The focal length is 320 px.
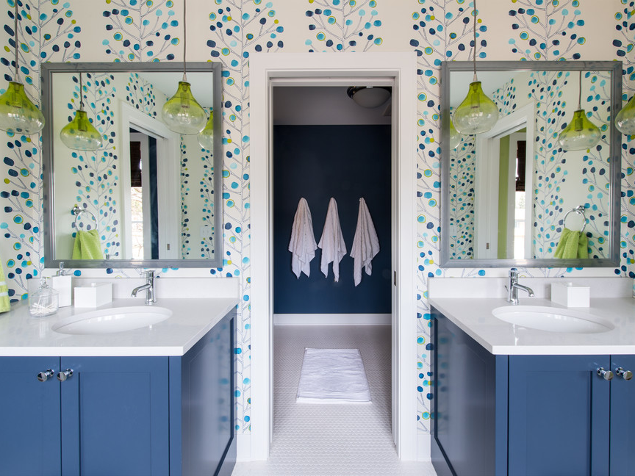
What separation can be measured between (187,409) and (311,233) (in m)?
2.72

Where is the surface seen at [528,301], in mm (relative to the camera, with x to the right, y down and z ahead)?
(1021, 307, 1483)

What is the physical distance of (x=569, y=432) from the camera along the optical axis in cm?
98

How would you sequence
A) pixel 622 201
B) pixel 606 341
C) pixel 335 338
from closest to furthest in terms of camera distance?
pixel 606 341
pixel 622 201
pixel 335 338

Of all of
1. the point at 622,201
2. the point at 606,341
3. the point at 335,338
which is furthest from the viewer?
the point at 335,338

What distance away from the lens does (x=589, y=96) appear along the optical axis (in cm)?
155

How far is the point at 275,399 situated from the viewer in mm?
2197

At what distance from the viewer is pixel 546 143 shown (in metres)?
1.57

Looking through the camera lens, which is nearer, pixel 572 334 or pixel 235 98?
pixel 572 334

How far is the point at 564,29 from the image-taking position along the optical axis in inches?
60.7

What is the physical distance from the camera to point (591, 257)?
1567 millimetres

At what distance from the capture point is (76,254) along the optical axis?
1679 mm

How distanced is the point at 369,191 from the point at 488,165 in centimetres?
218

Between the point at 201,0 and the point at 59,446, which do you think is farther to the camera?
the point at 201,0

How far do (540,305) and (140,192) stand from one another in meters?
2.04

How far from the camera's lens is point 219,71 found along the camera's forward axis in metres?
1.61

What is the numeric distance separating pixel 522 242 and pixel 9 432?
87.1 inches

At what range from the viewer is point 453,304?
1.45m

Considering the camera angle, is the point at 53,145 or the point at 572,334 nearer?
the point at 572,334

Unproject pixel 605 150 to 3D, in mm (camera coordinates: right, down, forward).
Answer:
(1471, -445, 1547)

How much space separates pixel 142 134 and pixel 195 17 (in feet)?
2.11

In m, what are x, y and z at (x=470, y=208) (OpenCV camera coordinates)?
(0.79, -0.15, 1.60)

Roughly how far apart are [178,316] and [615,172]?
7.20ft
